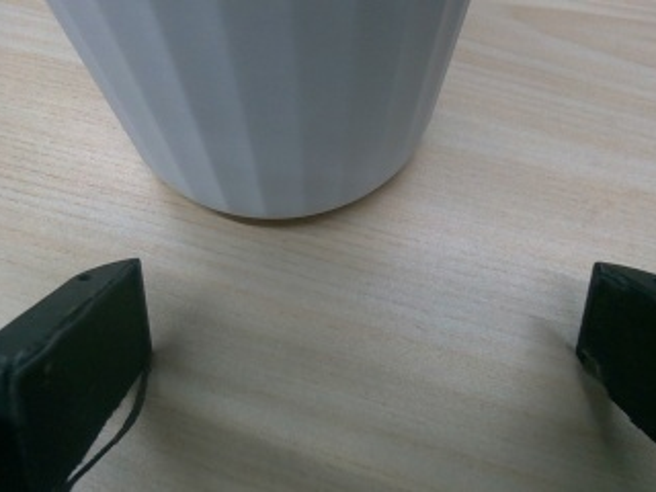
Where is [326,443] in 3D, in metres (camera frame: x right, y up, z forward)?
(0.000, -0.040, 0.091)

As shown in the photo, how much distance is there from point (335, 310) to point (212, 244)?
35 mm

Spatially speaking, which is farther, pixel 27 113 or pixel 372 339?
pixel 27 113

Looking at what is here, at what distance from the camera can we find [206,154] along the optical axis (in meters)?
0.09

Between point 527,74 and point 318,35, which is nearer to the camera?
point 318,35

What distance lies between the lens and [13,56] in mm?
141

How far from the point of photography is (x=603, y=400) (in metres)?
0.10

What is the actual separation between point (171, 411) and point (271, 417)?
21 millimetres

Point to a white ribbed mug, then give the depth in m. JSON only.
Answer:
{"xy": [269, 93], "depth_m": 0.072}

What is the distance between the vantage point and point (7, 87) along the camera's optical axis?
13.5 cm

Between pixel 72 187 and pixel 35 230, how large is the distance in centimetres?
1.5

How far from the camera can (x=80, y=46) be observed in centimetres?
7.6

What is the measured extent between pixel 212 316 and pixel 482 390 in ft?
0.20

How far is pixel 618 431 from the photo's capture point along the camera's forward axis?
0.09 metres

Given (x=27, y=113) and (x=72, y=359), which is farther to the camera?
(x=27, y=113)

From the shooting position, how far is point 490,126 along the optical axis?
0.13 m

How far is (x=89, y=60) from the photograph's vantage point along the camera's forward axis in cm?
7.9

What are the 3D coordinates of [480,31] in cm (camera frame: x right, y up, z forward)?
(5.1, 7.1, 14.8)
